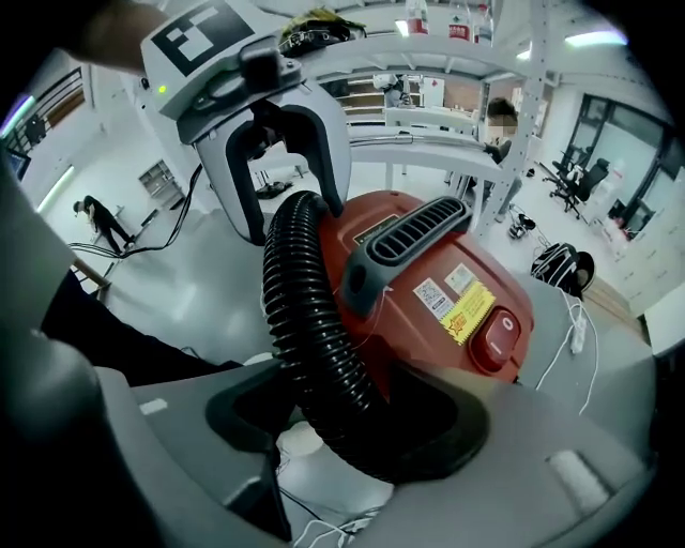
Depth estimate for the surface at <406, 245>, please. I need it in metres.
Approx. 0.103 metres.
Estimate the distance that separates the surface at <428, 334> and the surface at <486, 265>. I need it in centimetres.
Approx. 9.5 centimetres.
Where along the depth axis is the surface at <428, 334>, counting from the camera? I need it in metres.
Approx. 0.106 metres.
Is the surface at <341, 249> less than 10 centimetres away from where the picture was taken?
No.
